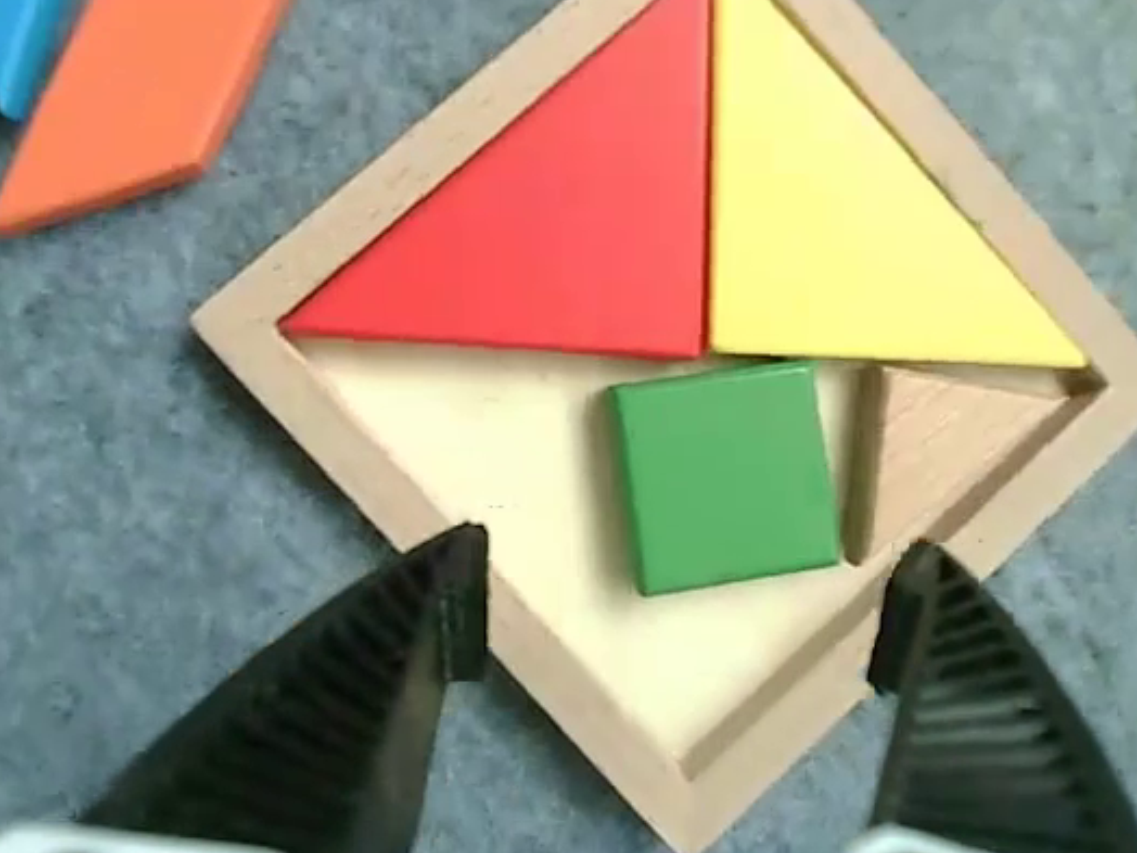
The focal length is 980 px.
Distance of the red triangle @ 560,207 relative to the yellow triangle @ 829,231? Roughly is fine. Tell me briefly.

Around 47 millimeters.

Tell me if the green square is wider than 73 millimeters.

no

